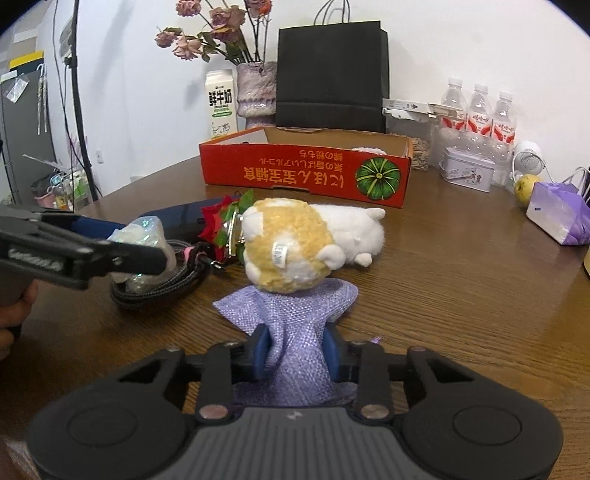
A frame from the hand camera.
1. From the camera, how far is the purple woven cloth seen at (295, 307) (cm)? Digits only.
14.6
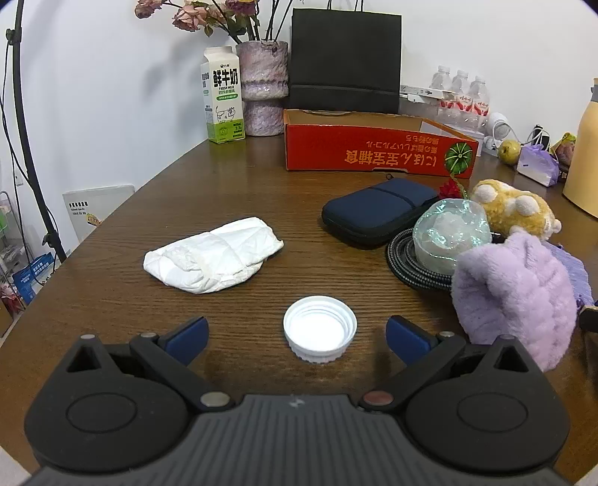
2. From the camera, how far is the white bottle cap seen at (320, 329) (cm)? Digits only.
15.3
